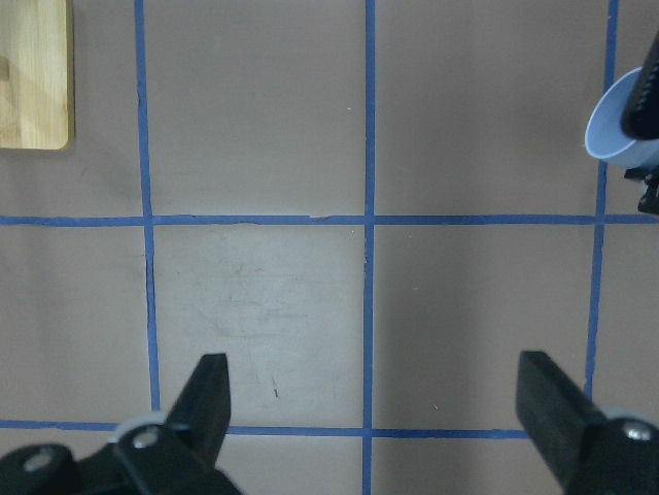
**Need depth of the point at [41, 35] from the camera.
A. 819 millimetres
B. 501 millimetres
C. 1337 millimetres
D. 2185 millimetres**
B.

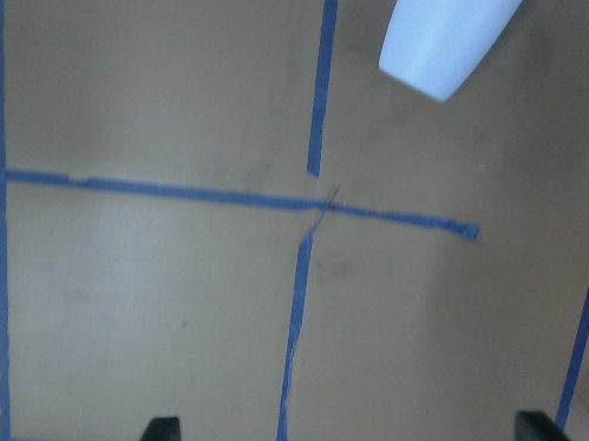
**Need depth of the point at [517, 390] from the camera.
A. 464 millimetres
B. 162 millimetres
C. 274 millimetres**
A.

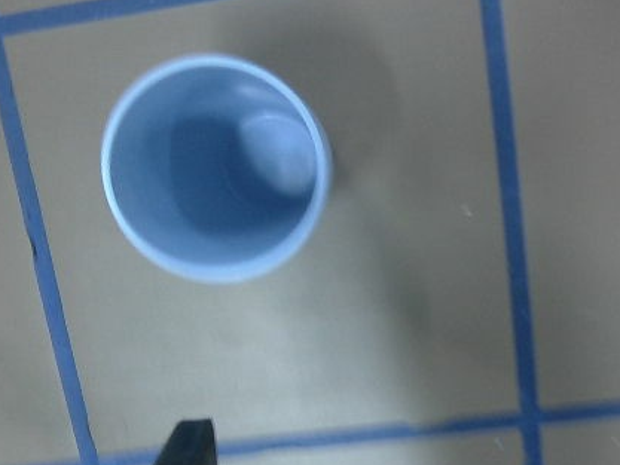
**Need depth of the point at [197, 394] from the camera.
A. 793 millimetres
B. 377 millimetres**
B.

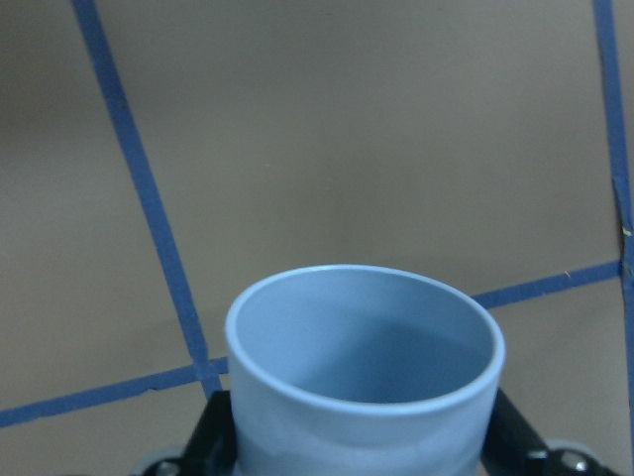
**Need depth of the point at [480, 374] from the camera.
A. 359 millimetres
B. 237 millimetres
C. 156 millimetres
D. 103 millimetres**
C.

